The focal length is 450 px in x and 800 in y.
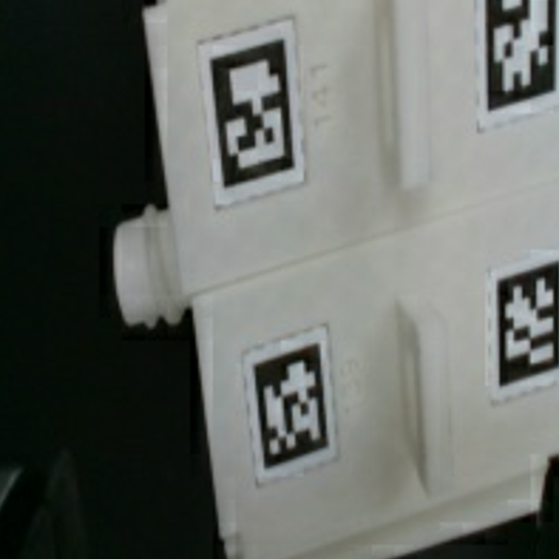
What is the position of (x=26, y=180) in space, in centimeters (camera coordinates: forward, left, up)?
(17.6, 9.8, 2.2)

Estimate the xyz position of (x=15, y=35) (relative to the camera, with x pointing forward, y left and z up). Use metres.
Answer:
(0.167, 0.098, 0.051)

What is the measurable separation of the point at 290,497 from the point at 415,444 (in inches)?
1.53

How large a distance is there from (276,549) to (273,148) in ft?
0.230

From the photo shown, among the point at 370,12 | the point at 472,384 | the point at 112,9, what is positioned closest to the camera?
the point at 370,12

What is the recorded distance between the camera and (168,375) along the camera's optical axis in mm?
192

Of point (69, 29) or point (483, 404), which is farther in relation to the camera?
point (69, 29)

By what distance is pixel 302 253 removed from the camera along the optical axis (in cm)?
12.7

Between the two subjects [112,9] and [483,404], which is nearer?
[483,404]

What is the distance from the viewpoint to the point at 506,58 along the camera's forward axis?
122 millimetres

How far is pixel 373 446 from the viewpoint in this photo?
0.138 meters

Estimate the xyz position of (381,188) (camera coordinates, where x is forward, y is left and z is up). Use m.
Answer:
(0.126, -0.029, 0.014)

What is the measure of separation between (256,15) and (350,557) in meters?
0.096

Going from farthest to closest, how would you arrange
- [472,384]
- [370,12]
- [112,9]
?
1. [112,9]
2. [472,384]
3. [370,12]

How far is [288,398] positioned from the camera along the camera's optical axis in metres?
0.134

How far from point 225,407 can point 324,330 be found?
0.032m

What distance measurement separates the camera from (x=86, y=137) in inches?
6.86

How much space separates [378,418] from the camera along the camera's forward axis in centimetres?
13.7

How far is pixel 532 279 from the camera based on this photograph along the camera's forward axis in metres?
0.134

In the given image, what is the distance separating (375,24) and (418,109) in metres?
0.021

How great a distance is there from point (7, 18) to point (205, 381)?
111 millimetres

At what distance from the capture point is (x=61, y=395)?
191mm

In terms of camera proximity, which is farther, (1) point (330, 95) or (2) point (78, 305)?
(2) point (78, 305)
